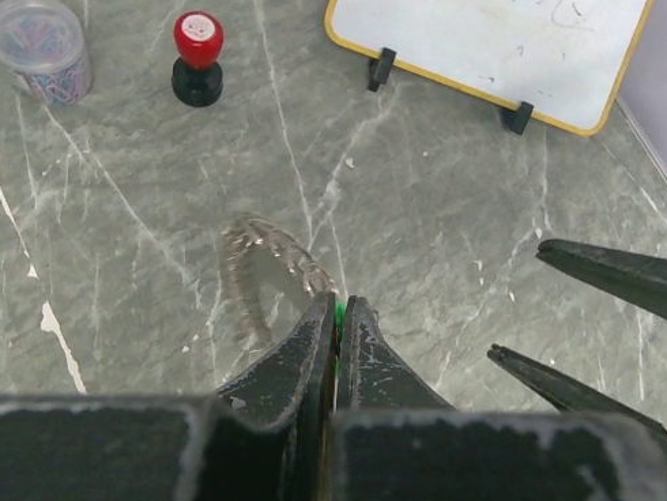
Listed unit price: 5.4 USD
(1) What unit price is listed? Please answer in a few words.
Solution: 5.4 USD
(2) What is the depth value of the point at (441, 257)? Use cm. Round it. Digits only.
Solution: 47
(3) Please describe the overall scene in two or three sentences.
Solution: The photograph looks down on a grey, marble-patterned surface with pale veins, with the dark fingers of grippers extending in from the lower and right edges. Near the top are a clear container of small colourful items, a red and black object resembling a hand stamp, and a white board with a yellow border. A blurred, silvery, chain-like object lies near the centre, close to the tips of the lower gripper.
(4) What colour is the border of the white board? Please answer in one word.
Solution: Yellow
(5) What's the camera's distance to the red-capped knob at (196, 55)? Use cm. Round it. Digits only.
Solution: 40
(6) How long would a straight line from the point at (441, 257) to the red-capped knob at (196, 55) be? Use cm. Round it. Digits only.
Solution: 26
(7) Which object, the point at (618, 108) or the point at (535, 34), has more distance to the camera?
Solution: point at (618, 108)
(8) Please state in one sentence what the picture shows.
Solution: The picture shows dark gripper fingers over a grey veined surface on which several small objects and part of a white board can be seen.
